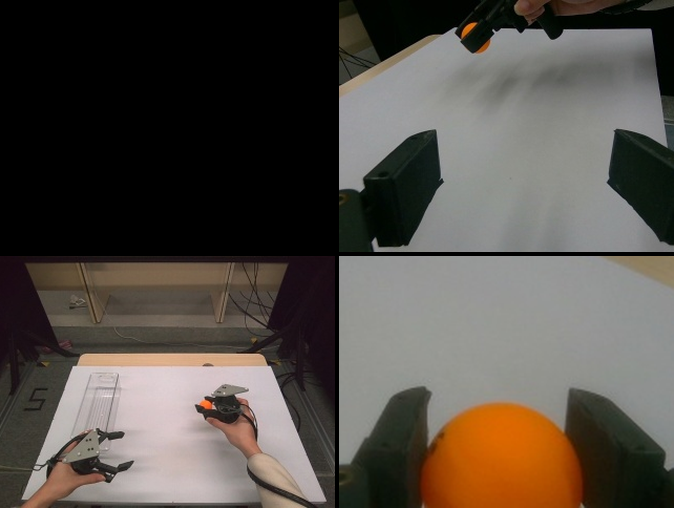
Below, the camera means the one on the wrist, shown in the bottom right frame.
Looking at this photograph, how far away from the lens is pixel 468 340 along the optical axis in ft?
0.82

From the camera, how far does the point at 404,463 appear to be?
0.07 m

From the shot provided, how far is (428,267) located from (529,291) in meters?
0.09

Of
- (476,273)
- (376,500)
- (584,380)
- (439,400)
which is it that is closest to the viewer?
(376,500)

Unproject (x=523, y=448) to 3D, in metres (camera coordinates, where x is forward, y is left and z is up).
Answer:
(0.077, -0.003, -0.014)

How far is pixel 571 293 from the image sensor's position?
0.962 feet

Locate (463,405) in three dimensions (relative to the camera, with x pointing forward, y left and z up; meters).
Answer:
(0.214, 0.026, -0.014)

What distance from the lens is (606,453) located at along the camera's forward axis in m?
0.08

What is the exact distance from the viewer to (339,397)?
0.683ft

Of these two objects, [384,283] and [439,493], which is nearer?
[439,493]

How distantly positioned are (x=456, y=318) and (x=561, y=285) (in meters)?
0.09

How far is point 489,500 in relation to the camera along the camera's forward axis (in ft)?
0.24

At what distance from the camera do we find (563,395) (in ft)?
0.74

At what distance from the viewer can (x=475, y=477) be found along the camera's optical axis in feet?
0.24

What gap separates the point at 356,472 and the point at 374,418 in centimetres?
14.4

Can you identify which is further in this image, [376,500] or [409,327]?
[409,327]

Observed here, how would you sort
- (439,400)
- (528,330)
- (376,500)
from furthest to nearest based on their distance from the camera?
(528,330) > (439,400) > (376,500)

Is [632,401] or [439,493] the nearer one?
[439,493]

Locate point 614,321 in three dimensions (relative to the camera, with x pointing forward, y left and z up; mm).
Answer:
(276, -78, 44)

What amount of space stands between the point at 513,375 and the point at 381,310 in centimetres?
11.1

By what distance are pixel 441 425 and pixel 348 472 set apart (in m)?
0.14

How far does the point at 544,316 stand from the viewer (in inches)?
10.73

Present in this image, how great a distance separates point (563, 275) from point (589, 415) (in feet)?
0.80
